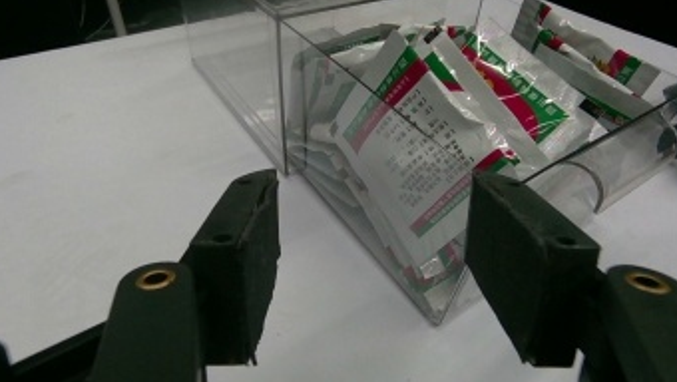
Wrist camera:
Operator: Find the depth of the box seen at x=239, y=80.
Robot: roughly 29.4 cm
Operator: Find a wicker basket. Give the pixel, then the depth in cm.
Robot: not in frame
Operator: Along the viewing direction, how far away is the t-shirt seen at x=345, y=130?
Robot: not in the image
